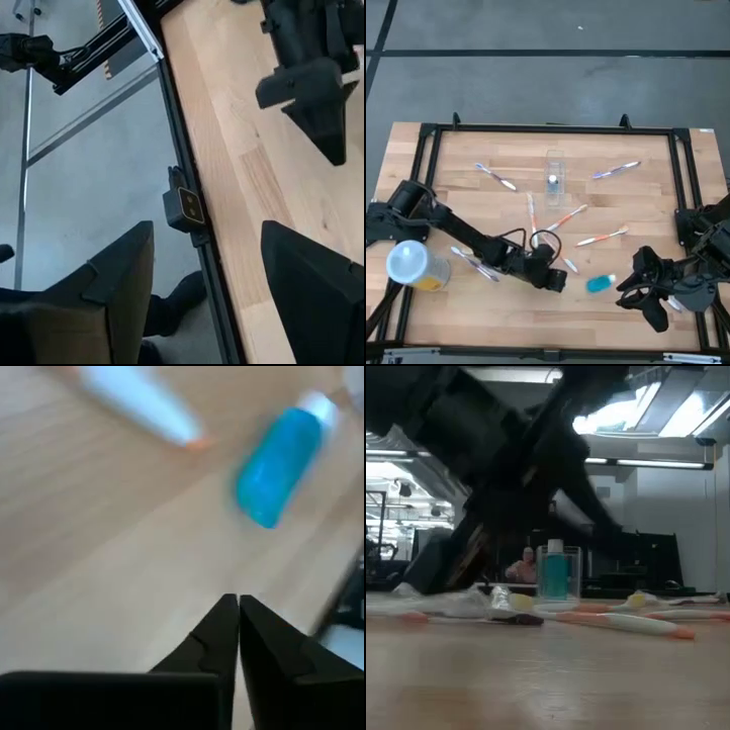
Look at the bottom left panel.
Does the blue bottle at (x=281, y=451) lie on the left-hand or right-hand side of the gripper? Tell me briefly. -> Right!
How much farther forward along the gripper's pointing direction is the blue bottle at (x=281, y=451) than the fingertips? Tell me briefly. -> Approximately 10.5 cm.
